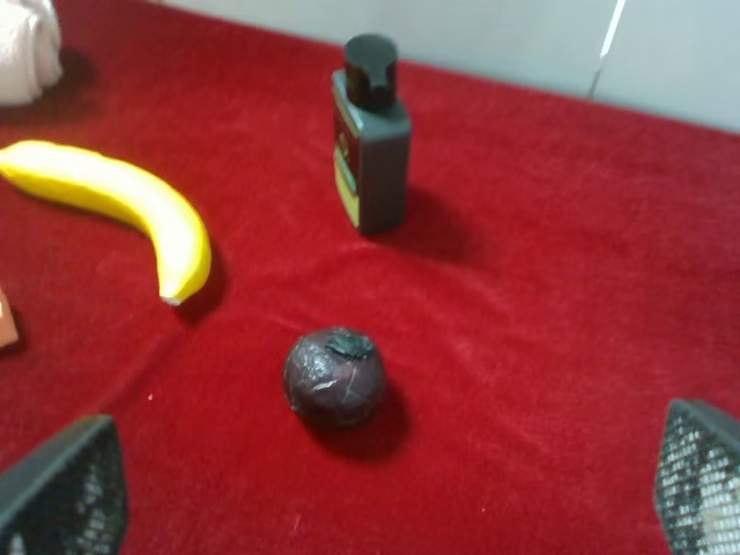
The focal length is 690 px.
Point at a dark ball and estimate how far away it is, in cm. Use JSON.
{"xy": [332, 372], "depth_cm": 37.1}
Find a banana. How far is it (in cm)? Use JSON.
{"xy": [63, 174], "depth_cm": 48.0}
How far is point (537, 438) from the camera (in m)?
0.405
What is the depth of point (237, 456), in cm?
39.6
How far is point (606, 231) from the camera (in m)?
0.501
